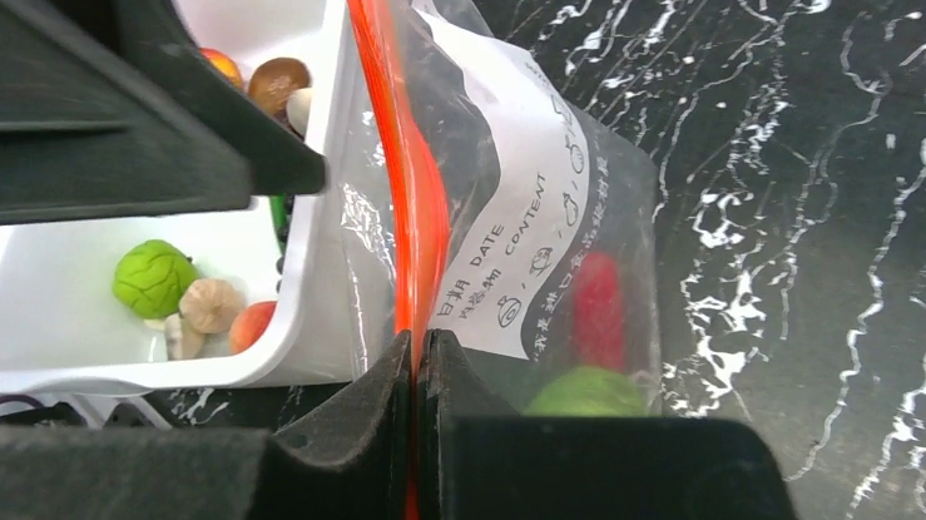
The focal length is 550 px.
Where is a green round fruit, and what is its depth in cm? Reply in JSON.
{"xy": [156, 273], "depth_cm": 47.0}
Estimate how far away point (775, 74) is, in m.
0.375
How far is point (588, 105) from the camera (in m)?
0.425
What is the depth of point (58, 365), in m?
0.437
